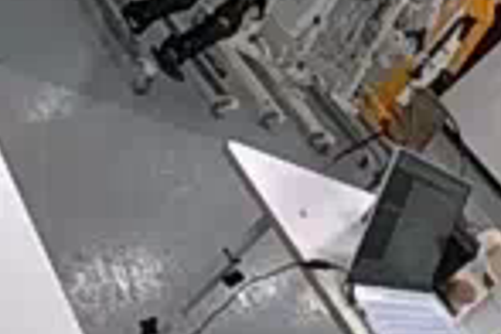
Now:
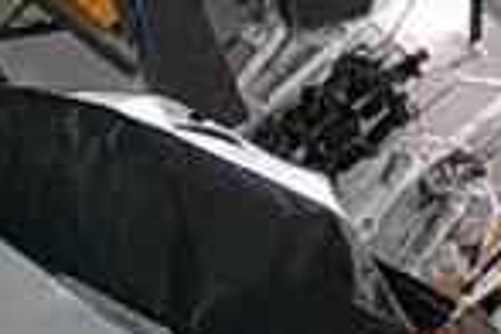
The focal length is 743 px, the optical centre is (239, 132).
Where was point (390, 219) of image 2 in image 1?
[337, 14]
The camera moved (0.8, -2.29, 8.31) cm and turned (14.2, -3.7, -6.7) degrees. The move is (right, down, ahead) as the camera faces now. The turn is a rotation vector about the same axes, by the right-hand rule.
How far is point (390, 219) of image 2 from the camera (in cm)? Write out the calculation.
Match in image 1: (337, 14)
Lens distortion: small
With the camera's turn undone = (337, 14) rotated by (-14.2, 3.7, 6.7) degrees = (388, 214)
Parallax in y = 214 − 219 = -5 px, too small to triangulate
Estimated depth ≈ 517.5 cm
